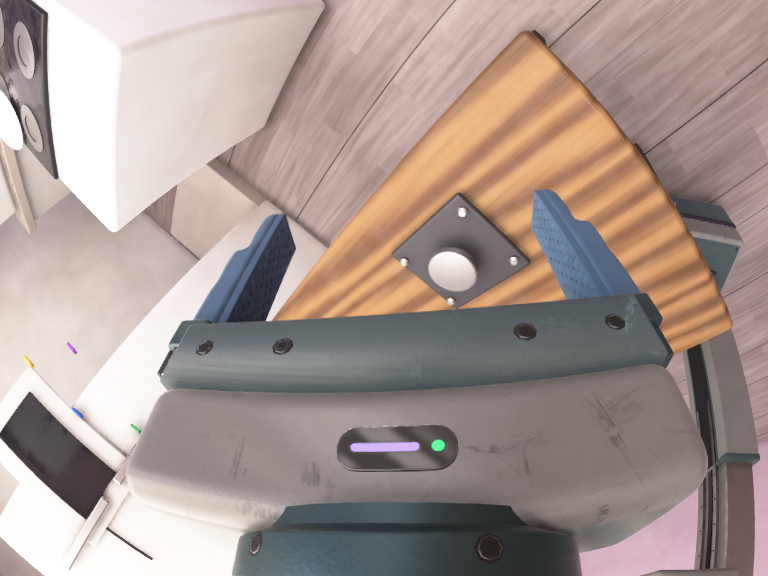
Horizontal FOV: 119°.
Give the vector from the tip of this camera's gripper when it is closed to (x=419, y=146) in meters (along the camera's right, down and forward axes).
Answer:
(0.038, -0.167, 0.329)

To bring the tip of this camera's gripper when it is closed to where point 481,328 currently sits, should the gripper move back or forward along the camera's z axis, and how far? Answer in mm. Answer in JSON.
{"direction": "back", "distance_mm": 88}

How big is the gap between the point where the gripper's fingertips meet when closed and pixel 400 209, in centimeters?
42.5

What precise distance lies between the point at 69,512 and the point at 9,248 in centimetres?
211.6

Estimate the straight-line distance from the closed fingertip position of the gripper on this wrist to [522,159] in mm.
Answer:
357

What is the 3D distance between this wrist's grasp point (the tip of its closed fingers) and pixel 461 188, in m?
0.38

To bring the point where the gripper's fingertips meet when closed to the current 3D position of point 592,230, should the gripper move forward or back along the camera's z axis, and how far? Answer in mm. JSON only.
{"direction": "back", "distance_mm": 44}

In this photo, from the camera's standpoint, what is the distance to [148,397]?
43.42 inches

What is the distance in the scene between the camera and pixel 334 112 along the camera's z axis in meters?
1.34

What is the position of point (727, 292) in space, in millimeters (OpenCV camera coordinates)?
(1496, 20, 1111)

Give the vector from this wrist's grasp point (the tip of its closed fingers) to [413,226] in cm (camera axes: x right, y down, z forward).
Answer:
(3.6, -6.8, 42.8)

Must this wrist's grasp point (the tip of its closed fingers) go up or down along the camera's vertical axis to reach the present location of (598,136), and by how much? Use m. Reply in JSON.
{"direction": "up", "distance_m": 0.157}

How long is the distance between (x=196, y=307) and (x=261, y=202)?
0.67m

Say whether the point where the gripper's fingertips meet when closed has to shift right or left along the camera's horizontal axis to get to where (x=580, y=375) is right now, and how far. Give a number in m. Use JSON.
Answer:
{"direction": "right", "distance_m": 0.025}

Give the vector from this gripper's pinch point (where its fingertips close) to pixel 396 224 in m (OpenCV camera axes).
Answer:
(0.009, -0.073, 0.438)

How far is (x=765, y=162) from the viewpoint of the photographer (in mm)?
737

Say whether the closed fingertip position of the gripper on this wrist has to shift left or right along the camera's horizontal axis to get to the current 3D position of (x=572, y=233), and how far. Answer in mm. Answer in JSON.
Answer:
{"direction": "right", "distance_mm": 55}

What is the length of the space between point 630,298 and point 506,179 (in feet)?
1.45

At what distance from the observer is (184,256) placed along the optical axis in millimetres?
2456

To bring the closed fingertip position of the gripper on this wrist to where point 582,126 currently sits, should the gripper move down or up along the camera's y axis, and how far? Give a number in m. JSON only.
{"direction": "up", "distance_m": 0.168}
